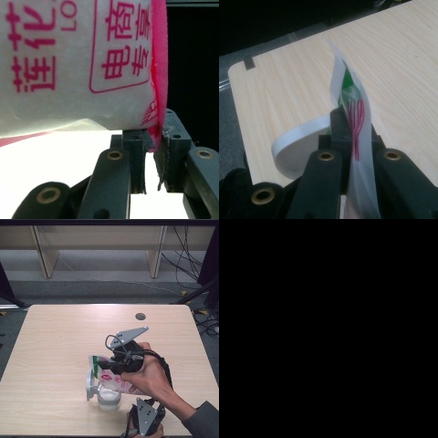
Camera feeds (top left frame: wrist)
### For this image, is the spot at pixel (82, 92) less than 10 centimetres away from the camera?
Yes.

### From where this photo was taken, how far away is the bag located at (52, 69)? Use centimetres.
6 centimetres.

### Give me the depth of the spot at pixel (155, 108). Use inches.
3 inches.

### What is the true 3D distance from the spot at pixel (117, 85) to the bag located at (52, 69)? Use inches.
1 inch.

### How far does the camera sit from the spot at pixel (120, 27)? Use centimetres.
6 centimetres.

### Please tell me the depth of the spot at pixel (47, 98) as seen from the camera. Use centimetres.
7 centimetres.

